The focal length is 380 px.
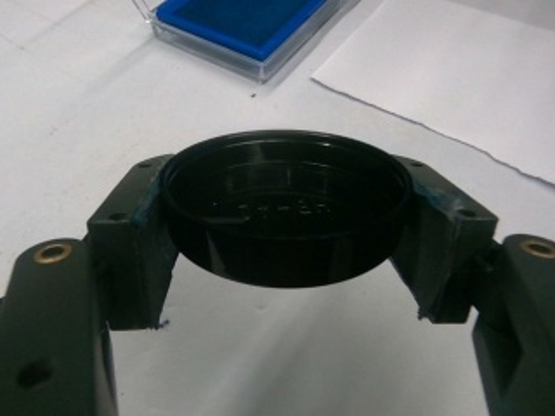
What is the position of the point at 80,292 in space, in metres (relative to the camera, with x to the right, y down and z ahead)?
(-0.032, 0.014, 0.059)

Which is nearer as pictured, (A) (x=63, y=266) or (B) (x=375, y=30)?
(A) (x=63, y=266)

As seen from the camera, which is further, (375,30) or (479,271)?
(375,30)

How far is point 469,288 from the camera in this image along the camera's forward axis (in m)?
0.08

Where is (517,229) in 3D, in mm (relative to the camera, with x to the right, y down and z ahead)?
(98, 9, 158)

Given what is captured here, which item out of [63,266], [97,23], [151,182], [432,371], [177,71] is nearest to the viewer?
[63,266]

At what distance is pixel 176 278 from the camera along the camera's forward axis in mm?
152

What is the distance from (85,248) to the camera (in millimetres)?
69

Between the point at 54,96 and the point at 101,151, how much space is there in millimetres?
59

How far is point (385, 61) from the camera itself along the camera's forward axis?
0.21 m

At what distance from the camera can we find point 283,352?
0.14 metres

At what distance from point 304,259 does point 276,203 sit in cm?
2.9

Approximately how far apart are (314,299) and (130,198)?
9.0 cm

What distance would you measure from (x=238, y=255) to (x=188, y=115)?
0.15 meters

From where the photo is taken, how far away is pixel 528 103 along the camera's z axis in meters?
0.19

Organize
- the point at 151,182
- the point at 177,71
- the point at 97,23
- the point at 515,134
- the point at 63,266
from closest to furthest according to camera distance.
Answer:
the point at 63,266 → the point at 151,182 → the point at 515,134 → the point at 177,71 → the point at 97,23

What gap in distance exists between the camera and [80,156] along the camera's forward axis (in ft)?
0.61

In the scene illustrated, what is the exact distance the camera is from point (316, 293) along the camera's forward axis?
14.7 centimetres

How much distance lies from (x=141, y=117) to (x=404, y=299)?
6.22 inches

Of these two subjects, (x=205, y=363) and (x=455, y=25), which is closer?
(x=205, y=363)

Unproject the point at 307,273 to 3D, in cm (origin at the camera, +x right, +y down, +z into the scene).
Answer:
(0.6, 1.2, 7.2)

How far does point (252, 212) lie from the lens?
0.10 metres

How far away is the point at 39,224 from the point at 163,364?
0.297 ft
